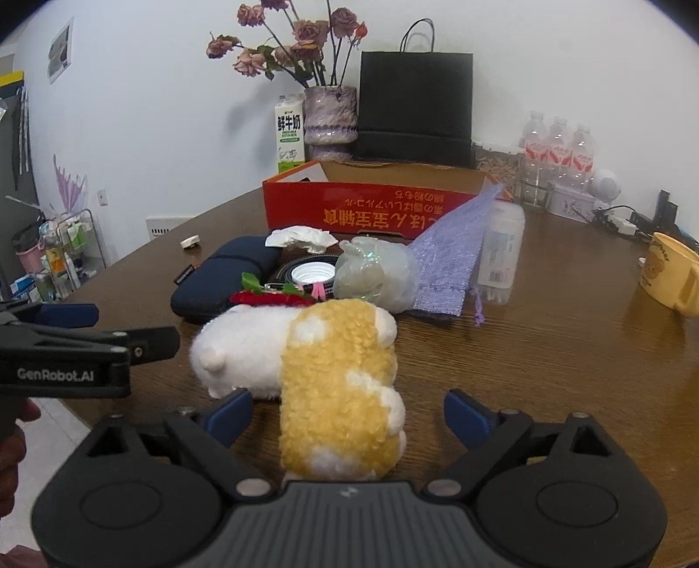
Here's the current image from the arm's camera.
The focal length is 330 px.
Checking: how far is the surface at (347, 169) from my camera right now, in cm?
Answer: 58.3
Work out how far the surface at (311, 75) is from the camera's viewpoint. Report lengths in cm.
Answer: 60.1
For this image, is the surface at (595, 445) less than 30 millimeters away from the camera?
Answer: no
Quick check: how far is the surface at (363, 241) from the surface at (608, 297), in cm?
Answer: 30.3
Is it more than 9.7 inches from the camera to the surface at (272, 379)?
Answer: no
